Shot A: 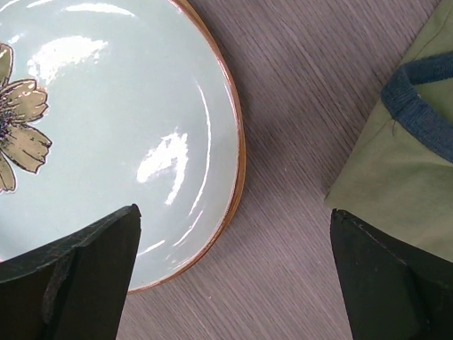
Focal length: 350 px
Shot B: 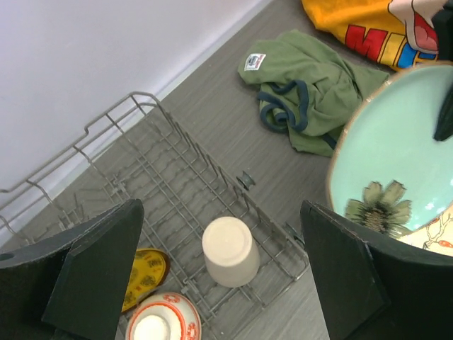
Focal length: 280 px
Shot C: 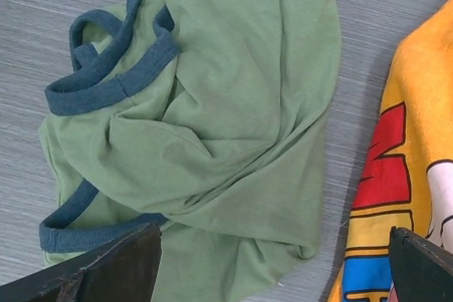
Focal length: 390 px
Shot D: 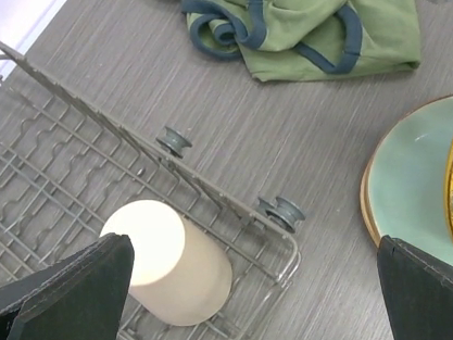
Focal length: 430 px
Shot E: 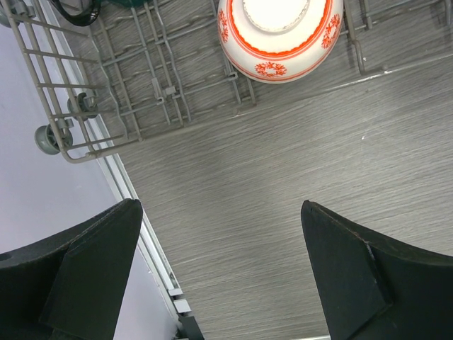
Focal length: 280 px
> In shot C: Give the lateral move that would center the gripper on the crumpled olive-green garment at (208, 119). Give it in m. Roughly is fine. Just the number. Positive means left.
0.05
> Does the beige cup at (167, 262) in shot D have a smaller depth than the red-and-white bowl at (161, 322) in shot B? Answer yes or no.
yes
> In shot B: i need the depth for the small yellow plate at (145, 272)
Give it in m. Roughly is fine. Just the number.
0.43
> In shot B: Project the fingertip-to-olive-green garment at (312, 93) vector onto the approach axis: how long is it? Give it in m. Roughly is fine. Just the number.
0.35
